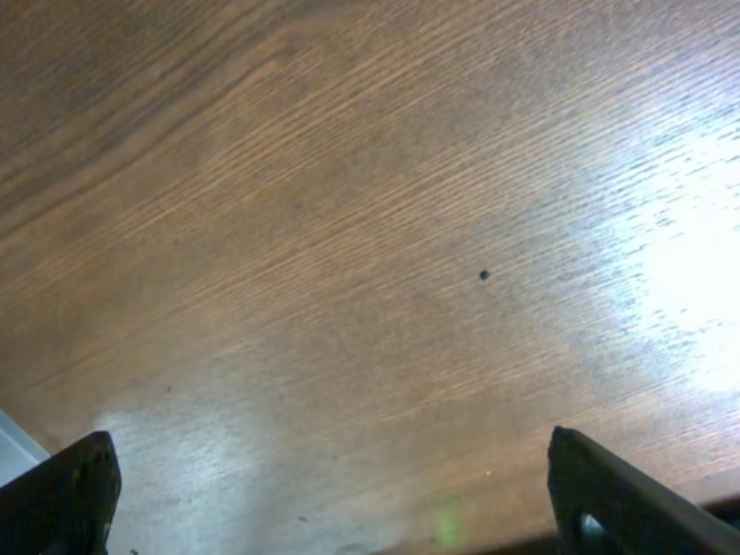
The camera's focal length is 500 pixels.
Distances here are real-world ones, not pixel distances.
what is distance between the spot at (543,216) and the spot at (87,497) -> 19.7cm
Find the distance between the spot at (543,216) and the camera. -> 22.2cm
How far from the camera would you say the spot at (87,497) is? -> 8.3cm
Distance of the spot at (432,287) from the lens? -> 23.8cm
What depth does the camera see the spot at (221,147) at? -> 21.1cm
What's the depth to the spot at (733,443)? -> 27.4cm
